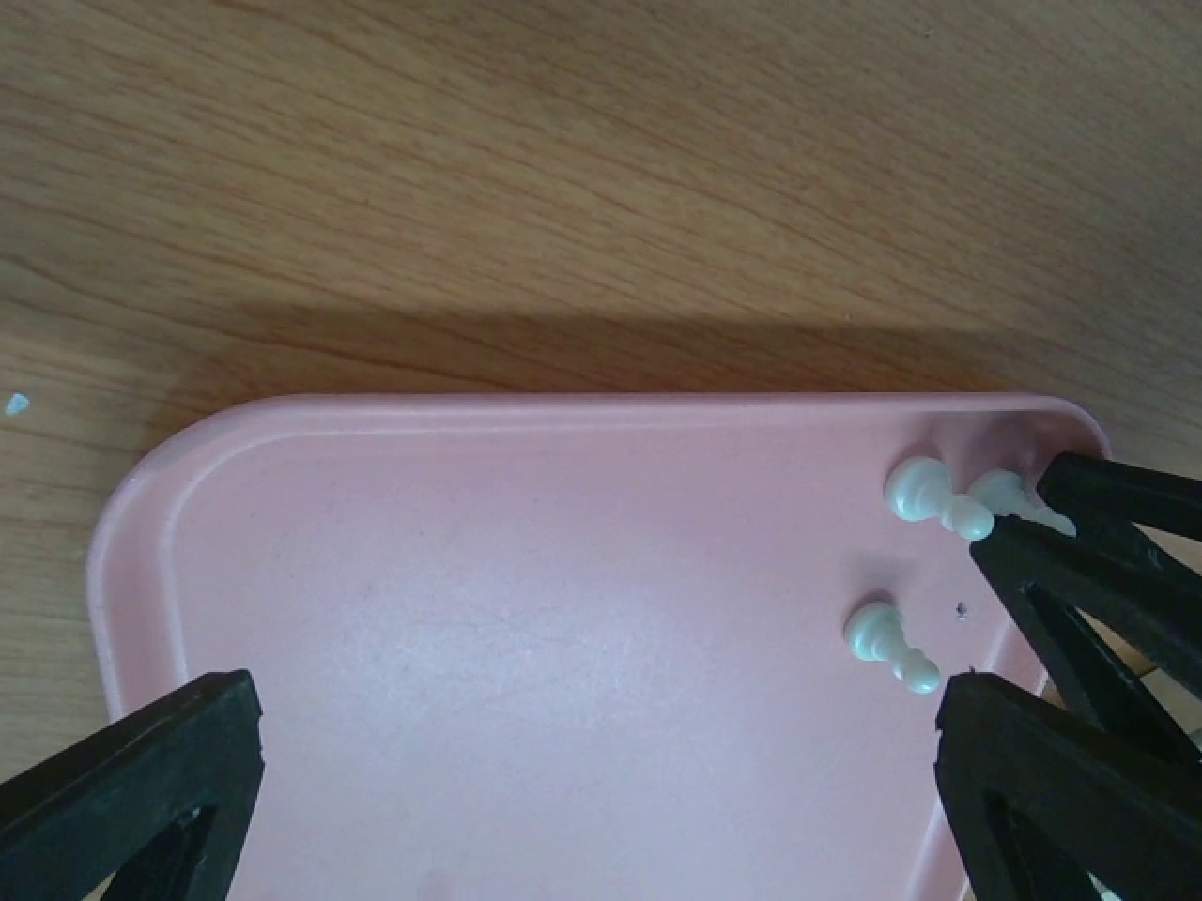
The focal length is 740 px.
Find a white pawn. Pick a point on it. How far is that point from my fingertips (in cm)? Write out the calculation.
Where the fingertips would meet: pixel (599, 719), depth ≈ 9.5 cm
White pawn: pixel (921, 492), depth ≈ 17.0 cm
Ahead = object depth - fingertip depth = 17.0 - 9.5 = 7.5 cm
Right of the fingertips ≈ 7.5 cm
Down from the fingertips ≈ -2.5 cm
Total distance = √(ahead² + right² + down²) = √(7.5² + 7.5² + (-2.5)²) = 10.9 cm
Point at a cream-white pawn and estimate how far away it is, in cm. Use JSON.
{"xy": [1000, 488], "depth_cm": 17.9}
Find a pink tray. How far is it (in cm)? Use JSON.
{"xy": [536, 627], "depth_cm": 15.9}
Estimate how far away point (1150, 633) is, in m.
0.134
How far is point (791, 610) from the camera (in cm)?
17.9
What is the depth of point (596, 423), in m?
0.144
